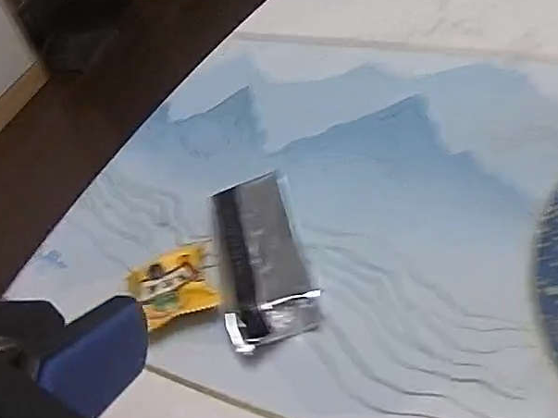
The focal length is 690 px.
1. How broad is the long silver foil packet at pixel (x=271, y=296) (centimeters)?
4.6
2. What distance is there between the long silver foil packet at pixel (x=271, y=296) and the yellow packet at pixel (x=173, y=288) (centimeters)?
5.9
